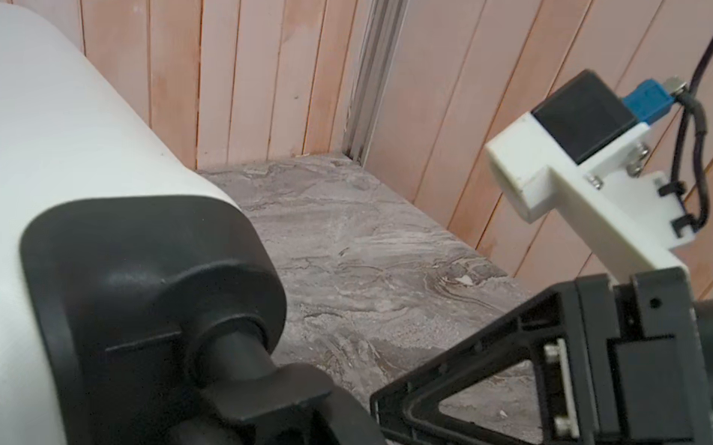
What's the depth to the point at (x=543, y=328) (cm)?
16.4 cm
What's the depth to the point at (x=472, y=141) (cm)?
75.2 cm
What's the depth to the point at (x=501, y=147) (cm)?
21.6 cm
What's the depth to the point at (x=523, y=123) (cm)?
21.7 cm
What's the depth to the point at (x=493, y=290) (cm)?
60.3 cm
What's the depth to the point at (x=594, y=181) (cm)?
20.6 cm
